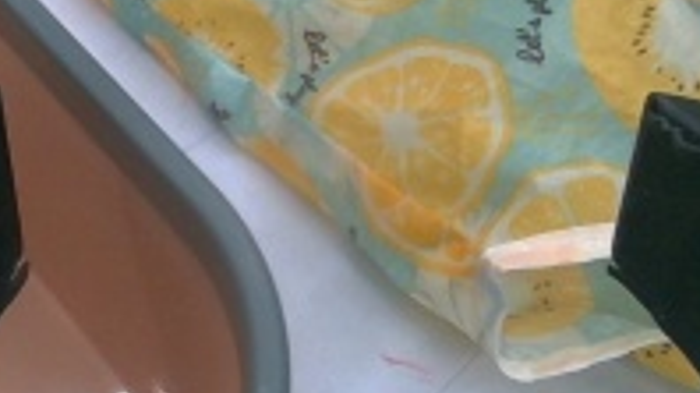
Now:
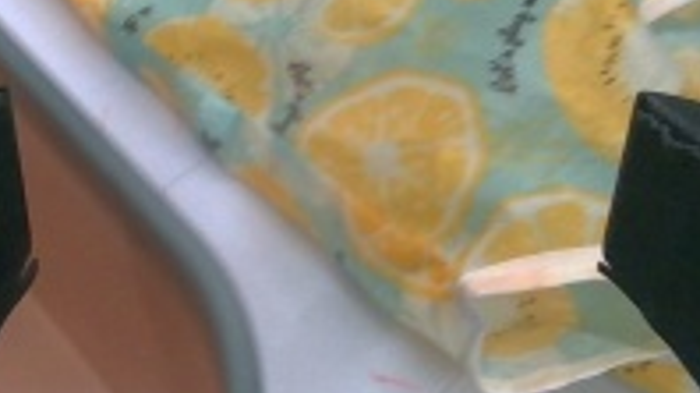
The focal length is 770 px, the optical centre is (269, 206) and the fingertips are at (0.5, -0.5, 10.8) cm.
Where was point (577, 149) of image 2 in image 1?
[607, 121]
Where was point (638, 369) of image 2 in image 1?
[657, 353]
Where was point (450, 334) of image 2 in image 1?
[469, 313]
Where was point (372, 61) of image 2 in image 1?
[392, 30]
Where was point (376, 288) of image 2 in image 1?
[390, 265]
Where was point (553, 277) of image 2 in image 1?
[582, 253]
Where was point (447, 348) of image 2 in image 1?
[464, 328]
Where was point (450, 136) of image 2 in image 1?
[473, 107]
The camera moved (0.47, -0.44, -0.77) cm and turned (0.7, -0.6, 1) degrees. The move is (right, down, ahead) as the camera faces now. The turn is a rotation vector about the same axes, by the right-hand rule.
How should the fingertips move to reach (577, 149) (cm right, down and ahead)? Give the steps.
Same point in image 1: (607, 121)
Lens distortion: small
With the camera's turn undone = (607, 121) rotated by (-0.7, 0.6, -1) degrees = (615, 124)
Disparity in x = 615 - 577 = 38 px
Pixels from centre = 615 - 269 = 346 px
Depth = (focal length * move right - pixels from centre * move ahead) / disparity = (770 * 0.47 - 346 * (-0.77)) / 38 = (361.9 - (-266.42)) / 38 = 628.32 / 38 = 16.5 cm
Right of the camera = (x - centre x) * depth / focal length = (577 - 269) * 16.5 / 770 = 6.6 cm
Down from the camera = (y - centre y) * depth / focal length = (149 - 206) * 16.5 / 770 = -1.2 cm
From the fingertips = (right, down, depth) - fingertips = (6.6, -1.2, 16.5) - (0.5, -0.5, 10.8) = (6.1, -0.7, 5.7) cm
Between the fingers? no
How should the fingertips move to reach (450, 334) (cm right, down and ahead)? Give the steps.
Same point in image 1: (469, 313)
Lens distortion: small
With the camera's turn undone = (469, 313) rotated by (-0.7, 0.6, -1) degrees = (480, 319)
Disparity in x = 480 - 450 = 30 px
Pixels from centre = 480 - 269 = 211 px
Depth = (focal length * move right - pixels from centre * move ahead) / disparity = (770 * 0.47 - 211 * (-0.77)) / 30 = (361.9 - (-162.47)) / 30 = 524.37 / 30 = 17.5 cm
Right of the camera = (x - centre x) * depth / focal length = (450 - 269) * 17.5 / 770 = 4.1 cm
Down from the camera = (y - centre y) * depth / focal length = (334 - 206) * 17.5 / 770 = 2.9 cm
From the fingertips = (right, down, depth) - fingertips = (4.1, 2.9, 17.5) - (0.5, -0.5, 10.8) = (3.6, 3.4, 6.7) cm
Between the fingers? no
